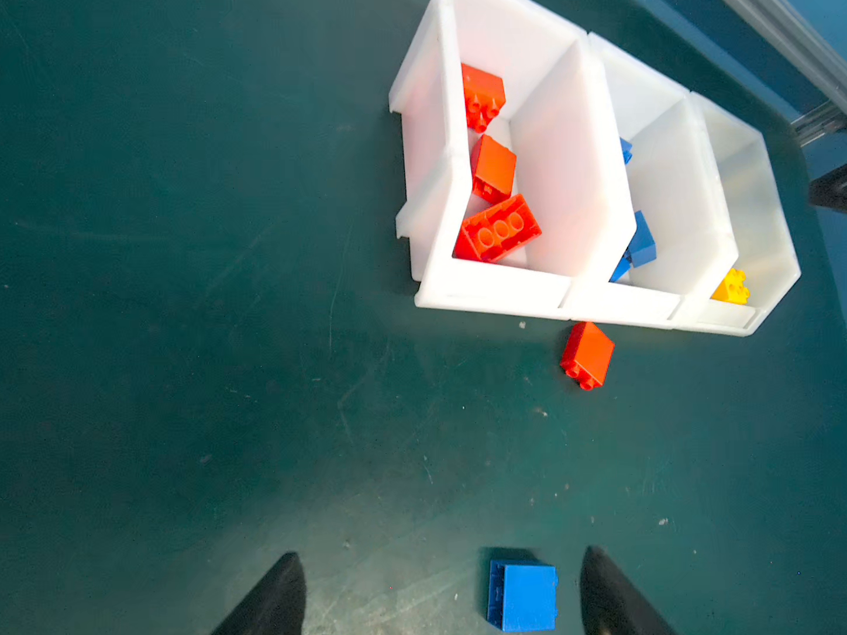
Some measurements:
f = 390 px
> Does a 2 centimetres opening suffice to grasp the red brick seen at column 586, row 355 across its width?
no
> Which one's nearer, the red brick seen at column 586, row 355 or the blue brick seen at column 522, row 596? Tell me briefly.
It looks like the blue brick is nearer.
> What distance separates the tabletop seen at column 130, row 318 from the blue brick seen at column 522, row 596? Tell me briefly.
Best guess: 24.0 centimetres.
